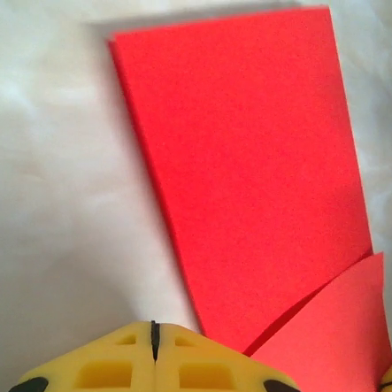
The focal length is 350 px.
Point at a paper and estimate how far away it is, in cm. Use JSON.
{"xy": [248, 159], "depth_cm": 12.0}
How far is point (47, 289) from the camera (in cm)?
8.7
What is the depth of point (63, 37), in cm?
9.2
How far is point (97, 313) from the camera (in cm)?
9.3
